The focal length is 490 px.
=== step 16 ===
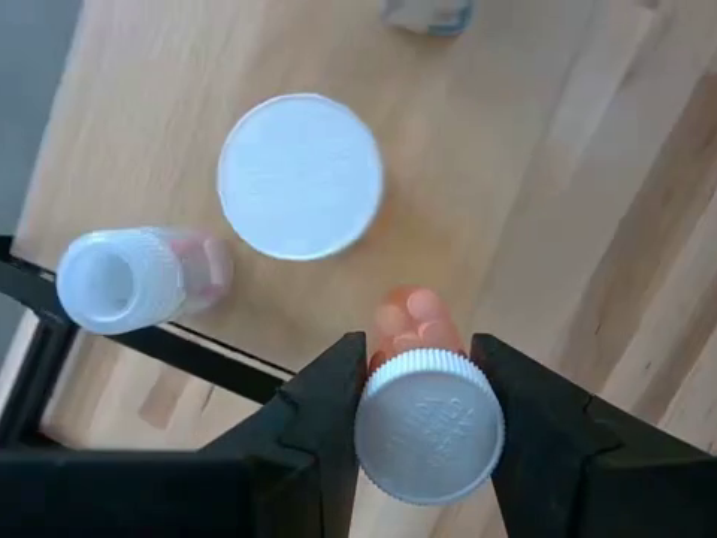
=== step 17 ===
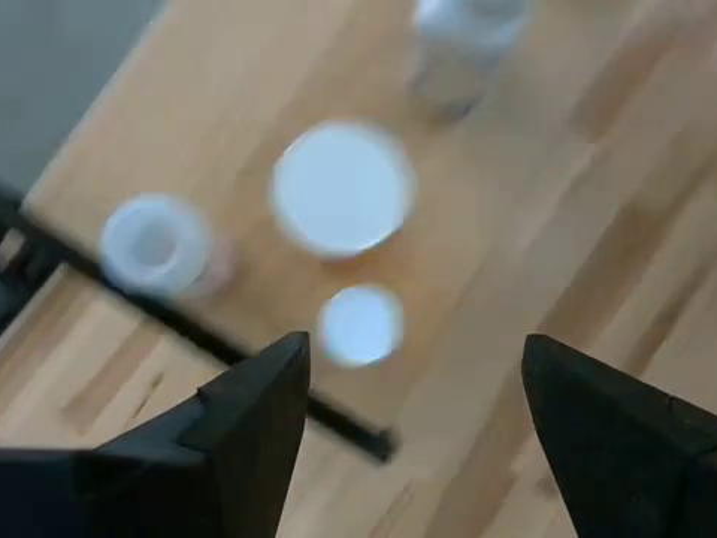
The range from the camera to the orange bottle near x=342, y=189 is one hundred fifty-nine millimetres.
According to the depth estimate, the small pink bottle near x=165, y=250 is one hundred sixty-two millimetres from the camera.
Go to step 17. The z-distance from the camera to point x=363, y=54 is two hundred thirty-six millimetres.
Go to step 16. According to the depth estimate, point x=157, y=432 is three hundred seventy-seven millimetres from the camera.
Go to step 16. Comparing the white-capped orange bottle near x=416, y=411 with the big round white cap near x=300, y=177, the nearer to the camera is the white-capped orange bottle.
